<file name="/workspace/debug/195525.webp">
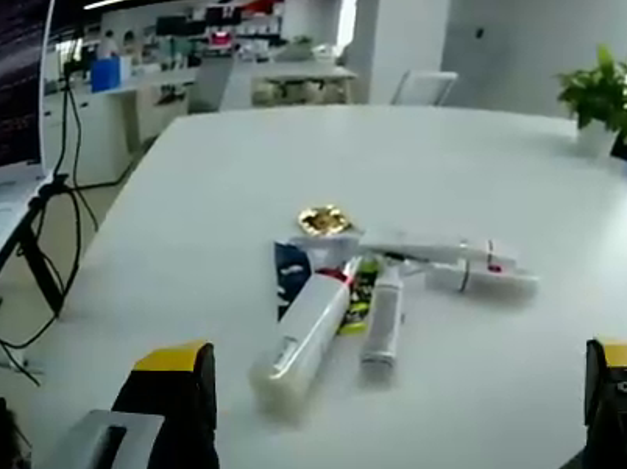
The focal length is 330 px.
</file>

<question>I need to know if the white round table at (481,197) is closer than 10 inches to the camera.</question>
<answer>No</answer>
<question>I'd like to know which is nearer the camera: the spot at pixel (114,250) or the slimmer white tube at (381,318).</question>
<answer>slimmer white tube at (381,318)</answer>
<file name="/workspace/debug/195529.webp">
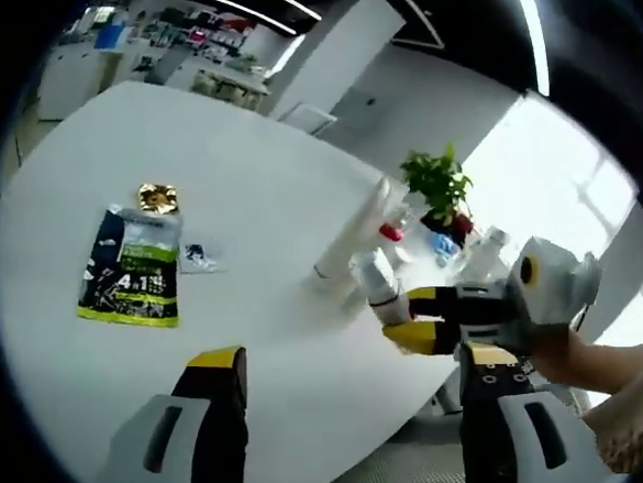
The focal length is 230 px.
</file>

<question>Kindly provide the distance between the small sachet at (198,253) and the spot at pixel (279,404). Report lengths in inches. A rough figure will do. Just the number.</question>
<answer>8</answer>
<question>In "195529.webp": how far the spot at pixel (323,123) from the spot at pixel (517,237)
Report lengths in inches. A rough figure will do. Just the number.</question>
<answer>78</answer>
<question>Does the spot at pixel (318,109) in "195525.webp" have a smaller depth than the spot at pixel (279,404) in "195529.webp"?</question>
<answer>No</answer>
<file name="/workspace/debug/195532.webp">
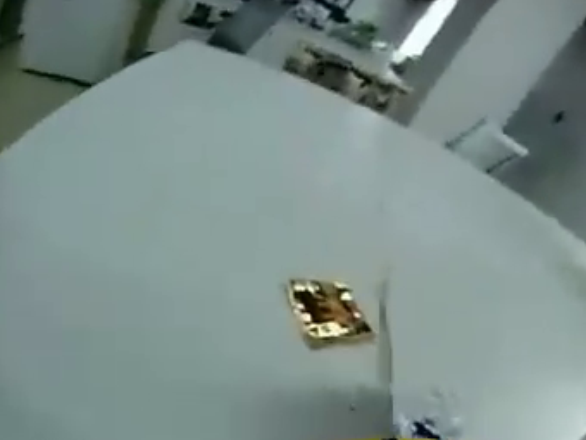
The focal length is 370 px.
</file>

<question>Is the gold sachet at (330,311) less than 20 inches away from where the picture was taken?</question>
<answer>Yes</answer>
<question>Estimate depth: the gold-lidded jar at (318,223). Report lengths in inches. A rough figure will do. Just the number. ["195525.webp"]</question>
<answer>17</answer>
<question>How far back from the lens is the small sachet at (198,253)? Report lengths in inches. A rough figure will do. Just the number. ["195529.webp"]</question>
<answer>10</answer>
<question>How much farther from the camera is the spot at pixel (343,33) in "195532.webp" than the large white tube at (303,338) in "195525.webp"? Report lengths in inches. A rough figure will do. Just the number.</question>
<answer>143</answer>
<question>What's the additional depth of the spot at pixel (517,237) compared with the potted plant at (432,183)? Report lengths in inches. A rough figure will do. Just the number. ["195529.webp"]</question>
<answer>29</answer>
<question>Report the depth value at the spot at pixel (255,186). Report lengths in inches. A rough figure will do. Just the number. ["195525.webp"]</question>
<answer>22</answer>
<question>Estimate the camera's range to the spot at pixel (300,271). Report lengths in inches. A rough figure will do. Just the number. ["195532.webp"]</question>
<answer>12</answer>
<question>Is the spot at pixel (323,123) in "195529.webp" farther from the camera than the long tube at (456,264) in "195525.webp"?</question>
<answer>Yes</answer>
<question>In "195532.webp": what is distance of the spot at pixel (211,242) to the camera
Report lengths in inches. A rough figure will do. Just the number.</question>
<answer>12</answer>
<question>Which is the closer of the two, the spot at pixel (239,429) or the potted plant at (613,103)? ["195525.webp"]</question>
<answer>spot at pixel (239,429)</answer>
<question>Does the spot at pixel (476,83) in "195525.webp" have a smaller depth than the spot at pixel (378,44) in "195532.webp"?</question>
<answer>Yes</answer>
